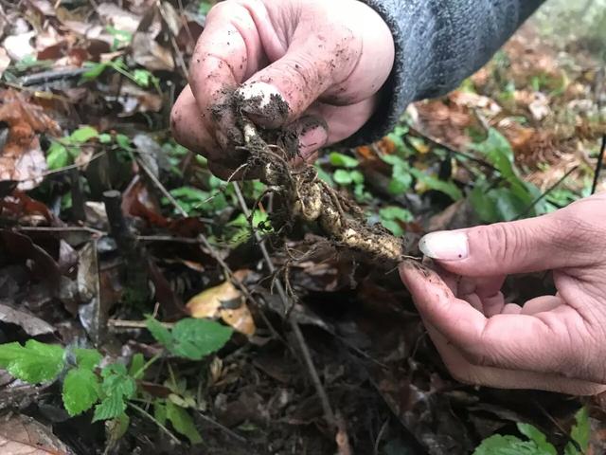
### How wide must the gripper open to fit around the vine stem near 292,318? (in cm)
Roughly 0.5 cm.

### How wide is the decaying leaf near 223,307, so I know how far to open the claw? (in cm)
Roughly 4.2 cm.

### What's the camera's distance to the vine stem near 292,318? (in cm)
Roughly 62.6 cm.

